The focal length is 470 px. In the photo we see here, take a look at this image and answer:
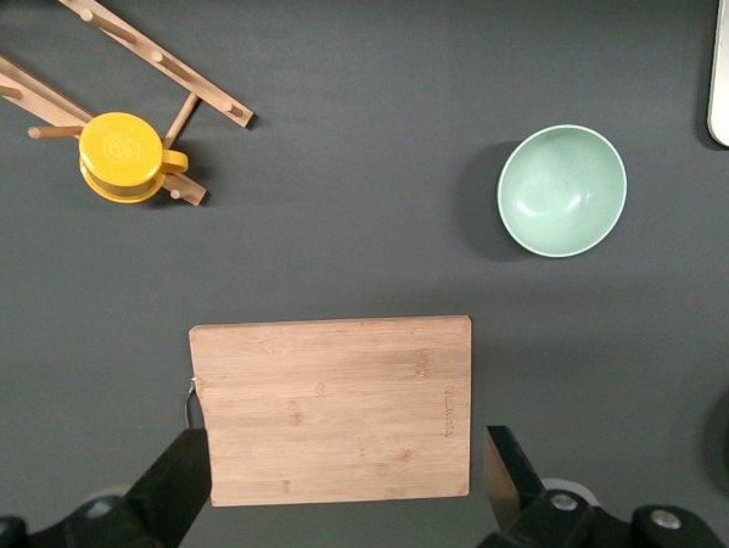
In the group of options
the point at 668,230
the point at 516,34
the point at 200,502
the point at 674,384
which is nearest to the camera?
the point at 200,502

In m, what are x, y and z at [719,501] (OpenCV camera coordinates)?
(0.481, 0.307, 0.616)

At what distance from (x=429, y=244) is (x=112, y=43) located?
0.40 m

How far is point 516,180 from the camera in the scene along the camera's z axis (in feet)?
1.70

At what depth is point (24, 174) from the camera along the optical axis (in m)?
0.53

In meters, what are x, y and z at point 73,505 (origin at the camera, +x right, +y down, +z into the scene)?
(-0.379, 0.302, 0.617)

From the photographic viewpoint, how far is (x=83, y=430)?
596 mm

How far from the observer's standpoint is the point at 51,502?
616 mm

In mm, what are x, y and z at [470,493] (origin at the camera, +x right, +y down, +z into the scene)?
(140, 290, 613)

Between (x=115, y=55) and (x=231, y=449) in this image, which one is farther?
(x=231, y=449)

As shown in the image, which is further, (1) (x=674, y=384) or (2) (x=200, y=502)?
(1) (x=674, y=384)

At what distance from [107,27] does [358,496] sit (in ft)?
1.89

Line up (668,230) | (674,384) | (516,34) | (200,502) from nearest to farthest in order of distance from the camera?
(200,502)
(516,34)
(668,230)
(674,384)

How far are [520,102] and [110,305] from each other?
0.53 meters

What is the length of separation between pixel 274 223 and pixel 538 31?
35.7 cm

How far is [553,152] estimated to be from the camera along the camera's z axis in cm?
51.1

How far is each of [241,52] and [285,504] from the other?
551mm

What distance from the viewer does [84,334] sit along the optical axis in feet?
1.87

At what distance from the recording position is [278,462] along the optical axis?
0.59 meters

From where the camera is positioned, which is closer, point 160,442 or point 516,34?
point 516,34

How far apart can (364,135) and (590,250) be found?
0.30 meters

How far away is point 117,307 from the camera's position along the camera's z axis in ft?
1.85

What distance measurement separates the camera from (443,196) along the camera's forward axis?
537 millimetres
